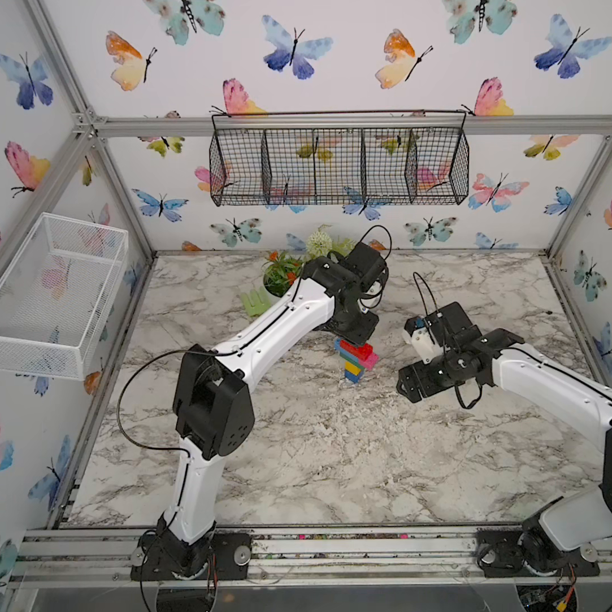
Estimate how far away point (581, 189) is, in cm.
109.1
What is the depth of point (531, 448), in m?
0.882
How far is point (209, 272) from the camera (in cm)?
119.3
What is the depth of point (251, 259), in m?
1.226
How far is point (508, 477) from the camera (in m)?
0.845
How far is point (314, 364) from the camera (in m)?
1.006
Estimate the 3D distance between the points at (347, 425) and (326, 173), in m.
0.584
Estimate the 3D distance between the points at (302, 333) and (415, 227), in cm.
72.9
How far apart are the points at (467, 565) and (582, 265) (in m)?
0.810
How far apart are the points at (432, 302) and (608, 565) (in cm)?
62.8
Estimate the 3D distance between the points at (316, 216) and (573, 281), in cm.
73.9
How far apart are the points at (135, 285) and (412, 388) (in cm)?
86.0
